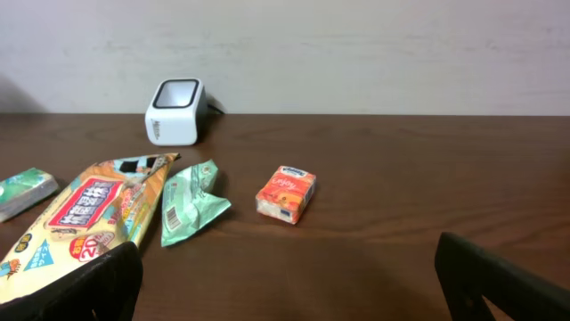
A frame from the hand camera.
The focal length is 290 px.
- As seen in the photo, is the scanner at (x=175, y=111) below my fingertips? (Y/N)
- N
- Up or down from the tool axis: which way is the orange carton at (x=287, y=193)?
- down
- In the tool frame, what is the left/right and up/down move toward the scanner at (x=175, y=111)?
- left 0.180 meters, down 0.055 meters
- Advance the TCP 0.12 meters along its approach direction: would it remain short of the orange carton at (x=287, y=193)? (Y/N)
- Y
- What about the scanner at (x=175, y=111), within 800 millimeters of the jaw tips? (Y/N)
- Y
